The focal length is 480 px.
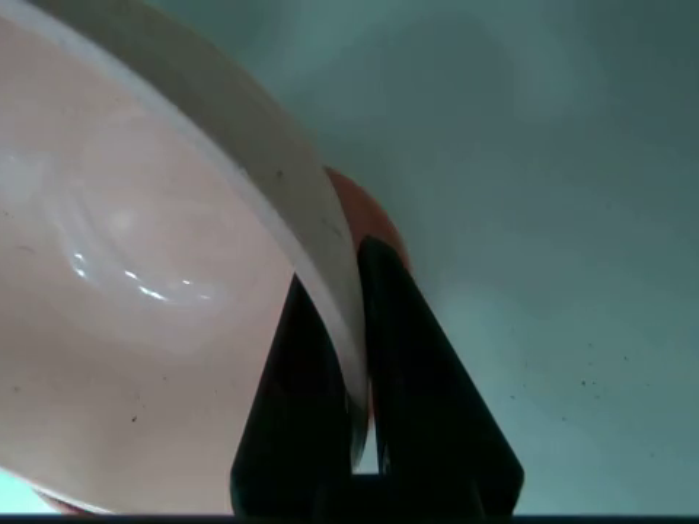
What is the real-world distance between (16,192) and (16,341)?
1.95 inches

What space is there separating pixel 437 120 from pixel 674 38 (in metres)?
0.108

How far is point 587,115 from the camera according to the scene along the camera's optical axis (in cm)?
22.2

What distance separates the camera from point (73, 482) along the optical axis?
0.141m

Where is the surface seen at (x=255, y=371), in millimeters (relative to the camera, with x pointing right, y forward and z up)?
(-30, 149, -35)

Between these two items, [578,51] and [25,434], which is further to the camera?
[578,51]

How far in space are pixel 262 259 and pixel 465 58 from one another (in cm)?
16.6

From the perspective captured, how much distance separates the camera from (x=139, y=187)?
0.137 m

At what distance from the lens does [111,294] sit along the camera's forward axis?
0.512ft

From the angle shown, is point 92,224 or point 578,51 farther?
point 578,51

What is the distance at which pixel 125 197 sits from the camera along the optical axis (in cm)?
14.0

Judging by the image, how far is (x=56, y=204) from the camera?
14.2 cm

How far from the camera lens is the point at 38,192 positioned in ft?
0.458

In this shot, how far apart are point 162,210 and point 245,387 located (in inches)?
2.43

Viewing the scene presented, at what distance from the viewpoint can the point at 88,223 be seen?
0.146 meters

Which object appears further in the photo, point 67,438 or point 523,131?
point 523,131

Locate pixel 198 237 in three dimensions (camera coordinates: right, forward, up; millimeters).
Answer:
(-47, 143, 7)

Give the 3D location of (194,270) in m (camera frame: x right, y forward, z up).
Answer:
(-0.050, 0.149, -0.003)

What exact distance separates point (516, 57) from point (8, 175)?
0.220 meters

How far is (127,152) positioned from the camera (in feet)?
0.429

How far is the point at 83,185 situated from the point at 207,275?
4.7 centimetres
